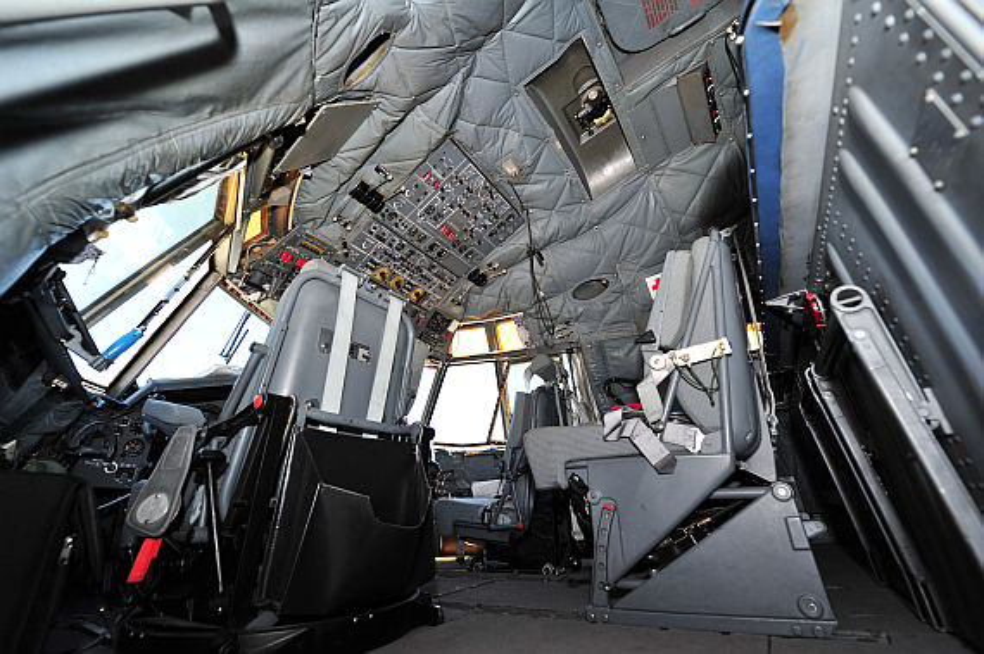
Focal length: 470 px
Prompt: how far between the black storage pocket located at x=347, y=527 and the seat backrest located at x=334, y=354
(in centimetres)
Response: Straight line: 44.7 centimetres.

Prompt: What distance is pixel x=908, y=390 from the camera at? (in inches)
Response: About 37.4 inches.

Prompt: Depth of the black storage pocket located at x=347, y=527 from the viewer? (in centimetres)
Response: Around 115.5 centimetres.

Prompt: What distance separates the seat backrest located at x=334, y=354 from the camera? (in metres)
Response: Roughly 1.305 metres from the viewpoint.

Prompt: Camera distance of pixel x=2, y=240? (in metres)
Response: 0.989 metres.

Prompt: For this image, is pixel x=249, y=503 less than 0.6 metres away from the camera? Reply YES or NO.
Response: NO

